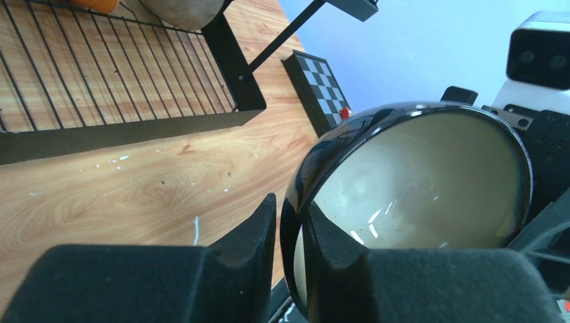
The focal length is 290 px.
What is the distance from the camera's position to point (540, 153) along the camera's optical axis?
18.6 centimetres

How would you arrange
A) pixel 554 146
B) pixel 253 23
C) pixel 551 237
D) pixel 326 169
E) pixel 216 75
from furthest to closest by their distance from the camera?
pixel 253 23 > pixel 216 75 > pixel 554 146 > pixel 551 237 > pixel 326 169

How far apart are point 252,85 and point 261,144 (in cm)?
10.3

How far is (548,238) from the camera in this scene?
14.6 centimetres

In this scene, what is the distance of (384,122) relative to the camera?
0.106 meters

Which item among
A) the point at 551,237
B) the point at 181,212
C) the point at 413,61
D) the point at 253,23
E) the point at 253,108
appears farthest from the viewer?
the point at 413,61

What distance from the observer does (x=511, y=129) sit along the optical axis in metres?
0.125

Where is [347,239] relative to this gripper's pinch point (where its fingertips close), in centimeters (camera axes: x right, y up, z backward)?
(1.9, -0.5, 5.9)

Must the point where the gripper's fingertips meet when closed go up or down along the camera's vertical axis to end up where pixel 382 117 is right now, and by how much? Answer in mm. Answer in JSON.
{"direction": "up", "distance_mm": 36}

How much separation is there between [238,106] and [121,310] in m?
0.413

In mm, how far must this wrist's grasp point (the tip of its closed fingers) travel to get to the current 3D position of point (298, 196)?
38

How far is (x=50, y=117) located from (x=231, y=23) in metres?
0.391

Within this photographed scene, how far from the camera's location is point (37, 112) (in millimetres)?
251

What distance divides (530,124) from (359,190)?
131mm

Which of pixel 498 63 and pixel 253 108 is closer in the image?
pixel 253 108

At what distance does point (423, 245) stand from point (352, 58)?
0.680 meters

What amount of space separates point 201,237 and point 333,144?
0.833 ft

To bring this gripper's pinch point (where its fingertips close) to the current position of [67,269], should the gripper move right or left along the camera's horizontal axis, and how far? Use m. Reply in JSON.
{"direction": "left", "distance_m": 0.025}

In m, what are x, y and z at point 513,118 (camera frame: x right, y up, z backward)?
(0.159, 0.033, -0.205)

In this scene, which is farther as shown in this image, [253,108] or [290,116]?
[290,116]

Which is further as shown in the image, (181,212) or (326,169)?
(181,212)

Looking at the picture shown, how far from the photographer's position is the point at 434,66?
2.200ft

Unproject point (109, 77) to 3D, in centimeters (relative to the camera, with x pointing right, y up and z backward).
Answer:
(-19.9, 9.6, -31.7)

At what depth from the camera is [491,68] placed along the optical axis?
61.9 cm

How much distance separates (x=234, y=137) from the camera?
428mm

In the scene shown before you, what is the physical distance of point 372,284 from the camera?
3.3 cm

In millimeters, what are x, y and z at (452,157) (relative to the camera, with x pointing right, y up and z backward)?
(85, 4, -150)
